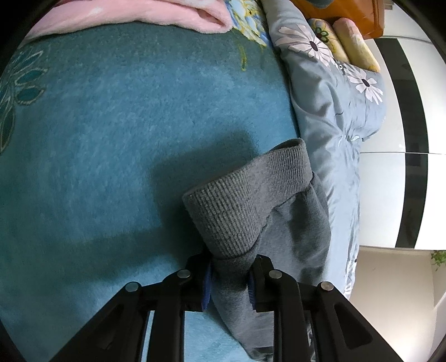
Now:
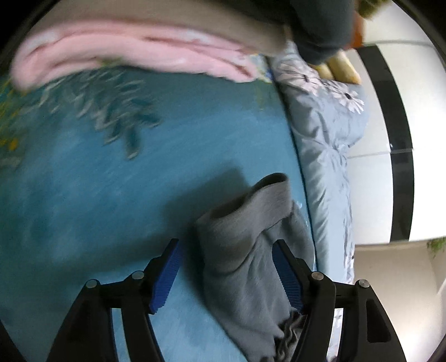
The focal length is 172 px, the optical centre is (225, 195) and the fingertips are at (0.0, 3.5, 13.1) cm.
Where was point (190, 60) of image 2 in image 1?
[112, 7]
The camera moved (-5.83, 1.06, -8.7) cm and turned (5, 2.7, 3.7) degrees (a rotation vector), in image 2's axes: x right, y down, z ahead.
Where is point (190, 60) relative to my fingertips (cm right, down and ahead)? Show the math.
Same point in image 1: (112, 7)
Lens distortion: too large to triangulate
Depth by eye ≈ 13.9 cm
Right of the camera ≈ -3.8 cm
Down from the camera ≈ -14.5 cm
From the fingertips = (right, down, depth) - fingertips = (-3.8, -14.5, 13.9) - (0.0, 3.5, 13.1) = (-3.8, -18.0, 0.8) cm
If I closed now, would that point be between the fingertips? no
